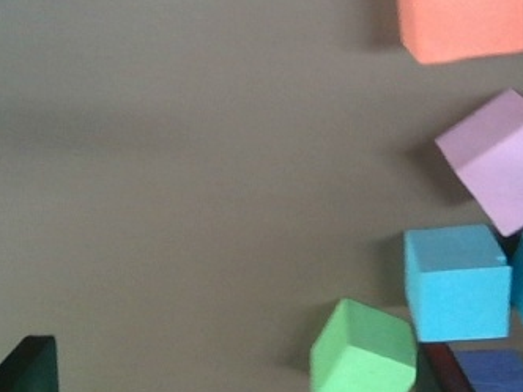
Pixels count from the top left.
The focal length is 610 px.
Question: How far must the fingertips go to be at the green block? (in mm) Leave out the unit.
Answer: 306

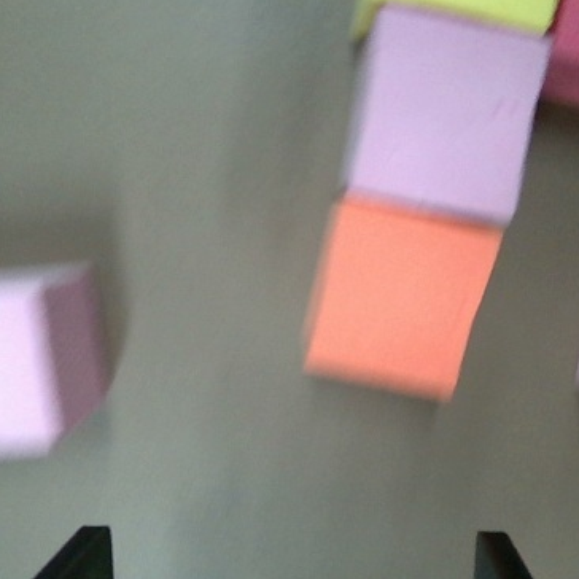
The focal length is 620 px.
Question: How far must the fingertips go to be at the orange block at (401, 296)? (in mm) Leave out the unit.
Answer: 105

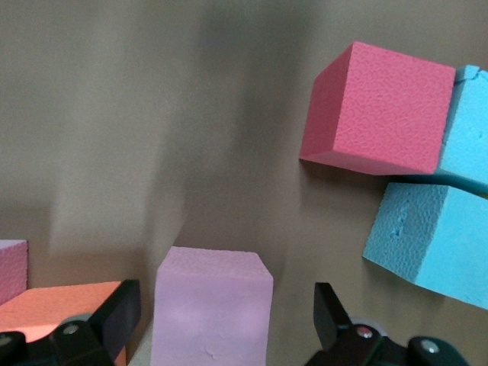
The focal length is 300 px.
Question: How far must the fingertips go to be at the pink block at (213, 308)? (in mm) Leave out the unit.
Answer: 16

